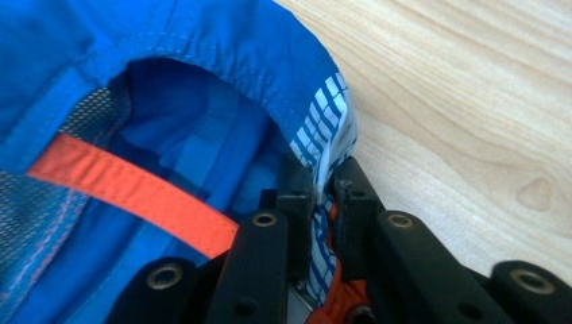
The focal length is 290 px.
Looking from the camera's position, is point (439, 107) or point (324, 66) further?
point (439, 107)

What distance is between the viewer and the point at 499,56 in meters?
0.133

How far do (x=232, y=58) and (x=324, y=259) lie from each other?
6.6 centimetres

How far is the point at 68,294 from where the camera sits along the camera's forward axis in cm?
8.7

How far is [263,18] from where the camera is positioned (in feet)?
0.306

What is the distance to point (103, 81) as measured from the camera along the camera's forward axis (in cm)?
9.0

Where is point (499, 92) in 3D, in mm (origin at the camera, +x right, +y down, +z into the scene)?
(94, -30, 127)

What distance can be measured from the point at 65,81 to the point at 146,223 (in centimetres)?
5.0

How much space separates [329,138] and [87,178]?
0.074 meters

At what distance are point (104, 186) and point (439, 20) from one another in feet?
0.513

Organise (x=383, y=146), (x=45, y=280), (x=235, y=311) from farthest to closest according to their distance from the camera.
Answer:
(x=383, y=146) > (x=45, y=280) > (x=235, y=311)

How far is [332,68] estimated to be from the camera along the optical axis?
91mm

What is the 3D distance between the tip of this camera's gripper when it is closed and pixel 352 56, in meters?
0.062

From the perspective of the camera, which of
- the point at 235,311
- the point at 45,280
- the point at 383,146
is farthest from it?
the point at 383,146

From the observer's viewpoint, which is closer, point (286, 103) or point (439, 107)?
point (286, 103)

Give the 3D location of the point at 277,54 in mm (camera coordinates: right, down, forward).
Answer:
(-3, -34, 93)

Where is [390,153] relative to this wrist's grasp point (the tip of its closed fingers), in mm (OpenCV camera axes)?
(34, -10, 6)

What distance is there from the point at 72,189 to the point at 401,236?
98 millimetres

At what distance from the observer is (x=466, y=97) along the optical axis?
126mm

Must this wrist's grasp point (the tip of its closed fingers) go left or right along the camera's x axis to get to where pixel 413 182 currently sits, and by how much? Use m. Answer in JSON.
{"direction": "right", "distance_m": 0.041}

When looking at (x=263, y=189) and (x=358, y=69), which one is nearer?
(x=263, y=189)

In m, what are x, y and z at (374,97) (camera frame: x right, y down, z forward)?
(0.038, -0.027, 0.126)

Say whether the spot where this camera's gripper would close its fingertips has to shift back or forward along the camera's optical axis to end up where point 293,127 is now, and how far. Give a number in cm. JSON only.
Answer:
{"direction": "back", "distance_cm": 1.9}

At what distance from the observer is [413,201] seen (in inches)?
4.43

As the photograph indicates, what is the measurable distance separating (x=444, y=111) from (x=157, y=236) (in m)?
0.122

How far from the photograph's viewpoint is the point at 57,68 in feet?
0.292

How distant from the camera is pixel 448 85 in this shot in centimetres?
12.8
